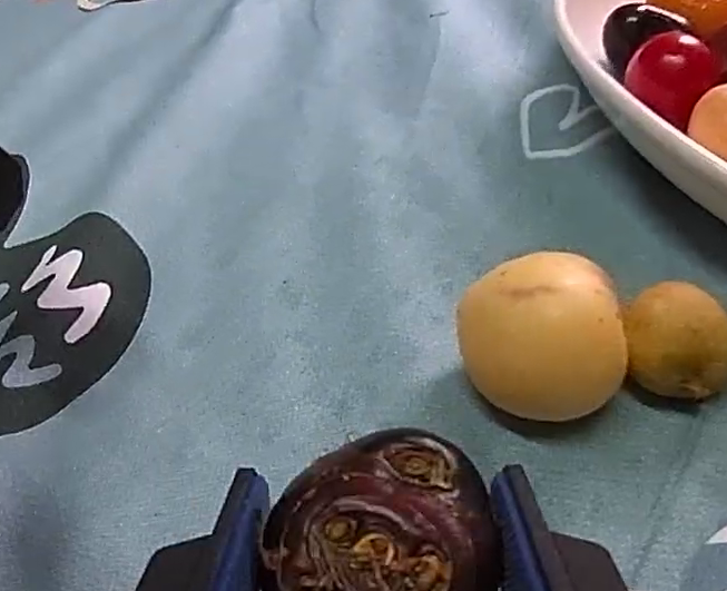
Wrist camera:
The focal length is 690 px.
Query: In this picture, how far from the camera is pixel (x=228, y=218)? Report lengths in millimeters. Just the number.
Result: 210
Query: Say which is more distant from the camera: pixel (x=542, y=91) or pixel (x=401, y=522).
Result: pixel (x=542, y=91)
Query: What is the distance between the camera and pixel (x=512, y=141)? Report lengths in millimeters. Just the number.
Result: 220
Query: Tell me the distance between the camera and pixel (x=453, y=385). Report lengths in millimeters. Just the number.
Result: 159
Query: farther from camera: pixel (x=89, y=220) than pixel (x=47, y=114)? True or false?
Result: False
